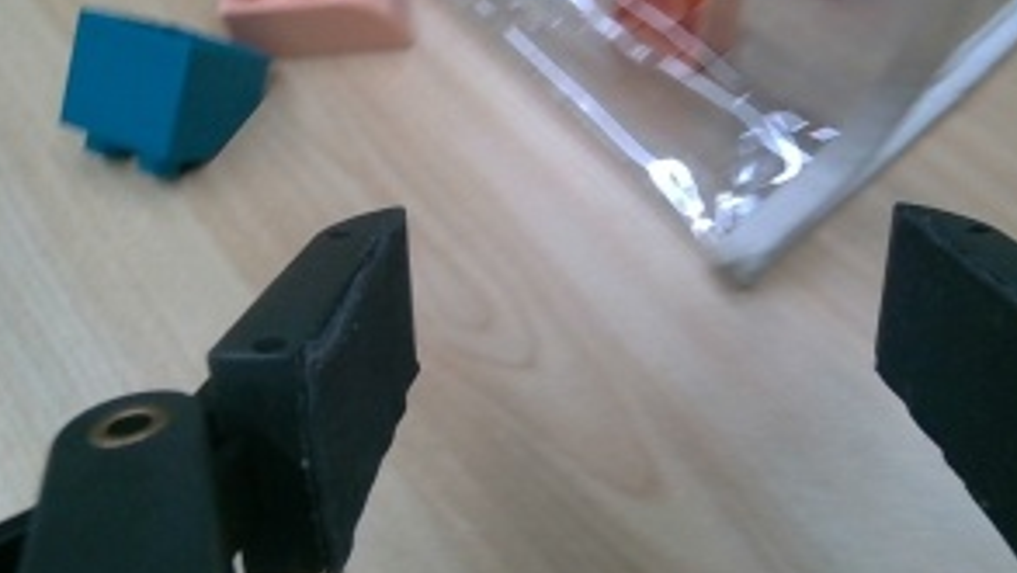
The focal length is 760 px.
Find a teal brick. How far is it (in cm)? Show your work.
Position in the image: (161, 95)
Opposite edges: (140, 166), (178, 29)
Size in pixels = sqrt((178 - 140)**2 + (166 - 29)**2) = 142 px
True size ~ 3.4 cm
Depth = focal length * true size / size in pixels = 760 * 3.4 / 142 = 18.2 cm
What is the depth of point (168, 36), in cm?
17.3
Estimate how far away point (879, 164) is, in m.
0.201
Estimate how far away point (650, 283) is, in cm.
17.8
